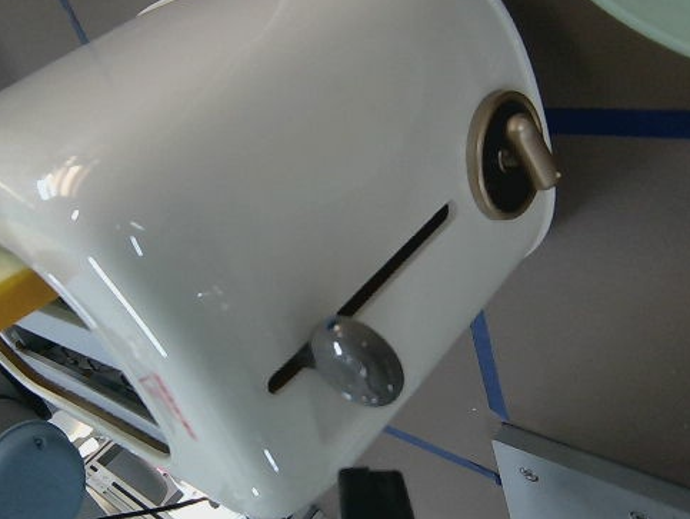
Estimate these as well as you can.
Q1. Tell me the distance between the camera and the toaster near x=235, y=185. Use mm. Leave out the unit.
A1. 149

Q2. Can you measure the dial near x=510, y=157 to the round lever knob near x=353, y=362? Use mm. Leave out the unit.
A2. 91

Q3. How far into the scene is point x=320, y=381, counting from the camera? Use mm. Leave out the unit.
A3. 161

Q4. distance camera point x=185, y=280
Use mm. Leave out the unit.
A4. 141

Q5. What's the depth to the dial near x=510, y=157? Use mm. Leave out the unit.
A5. 198

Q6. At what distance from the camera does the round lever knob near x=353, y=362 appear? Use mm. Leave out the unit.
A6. 141

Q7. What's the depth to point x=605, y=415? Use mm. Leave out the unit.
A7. 314

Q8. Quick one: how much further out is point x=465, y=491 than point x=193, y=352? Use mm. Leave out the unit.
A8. 308

